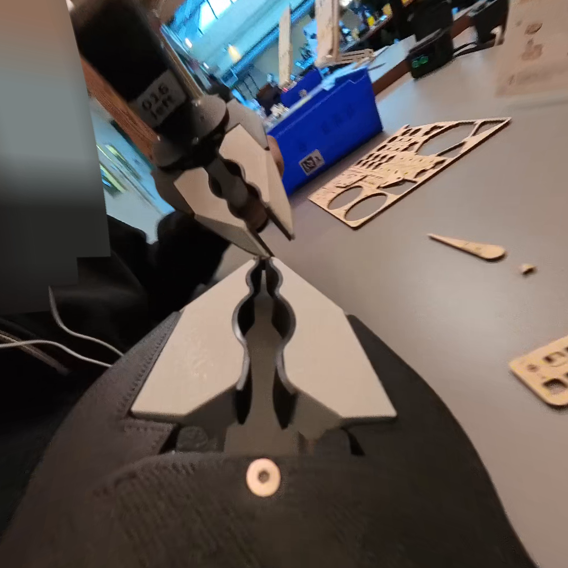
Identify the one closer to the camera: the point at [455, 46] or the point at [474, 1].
Checking the point at [455, 46] against the point at [474, 1], the one with less depth is the point at [455, 46].
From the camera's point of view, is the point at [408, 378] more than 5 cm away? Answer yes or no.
yes
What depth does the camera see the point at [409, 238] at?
The point at [409, 238] is at a depth of 25.9 cm.
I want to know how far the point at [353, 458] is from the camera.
Looking through the camera, the point at [353, 458] is about 5.4 cm away.
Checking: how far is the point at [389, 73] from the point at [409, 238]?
The Euclidean distance from the point at [389, 73] to the point at [409, 238] measures 70.8 cm.
